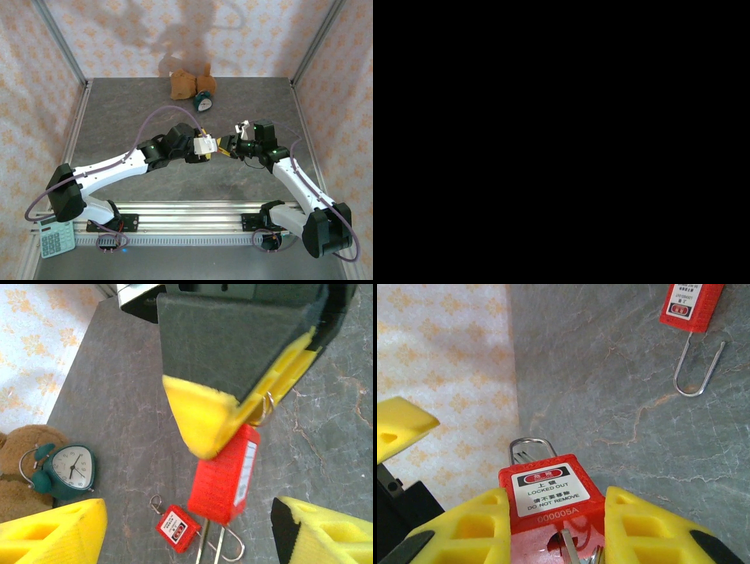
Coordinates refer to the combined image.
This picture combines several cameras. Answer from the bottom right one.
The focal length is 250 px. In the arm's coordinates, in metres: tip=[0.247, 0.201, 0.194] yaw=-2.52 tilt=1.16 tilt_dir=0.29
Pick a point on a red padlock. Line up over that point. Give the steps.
Red padlock: pixel (549, 490)
Spot straight below the gripper: (561, 502)
Gap right in the image ~ -0.006 m
Gap up in the image ~ 0.002 m
Image right, in the arm's axes = (cos(yaw), sin(yaw)) = (cos(-2.52), sin(-2.52)) = (-0.813, -0.582)
Image up, in the arm's axes = (-sin(yaw), cos(yaw)) = (0.582, -0.813)
Move = gap right * image right + gap up * image up = -0.006 * (-0.813, -0.582) + 0.002 * (0.582, -0.813) = (0.006, 0.002) m
New position = tip + move = (0.247, 0.201) + (0.006, 0.002) = (0.253, 0.203) m
Length of the move = sqrt(0.006**2 + 0.002**2) = 0.006 m
Lined up to begin with (within 0.02 m)? 0.006 < 0.02, so yes
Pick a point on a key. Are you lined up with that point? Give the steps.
Key: pixel (568, 546)
Spot straight below the gripper: (561, 502)
Gap right in the image ~ 0.012 m
Gap up in the image ~ -0.010 m
Image right, in the arm's axes = (cos(yaw), sin(yaw)) = (cos(-2.52), sin(-2.52)) = (-0.813, -0.582)
Image up, in the arm's axes = (-sin(yaw), cos(yaw)) = (0.582, -0.813)
Move = gap right * image right + gap up * image up = 0.012 * (-0.813, -0.582) + (-0.010) * (0.582, -0.813) = (-0.016, 0.001) m
New position = tip + move = (0.247, 0.201) + (-0.016, 0.001) = (0.231, 0.202) m
Length of the move = sqrt((-0.016)**2 + 0.001**2) = 0.016 m
Lined up (within 0.02 m)? 0.016 < 0.02, so yes
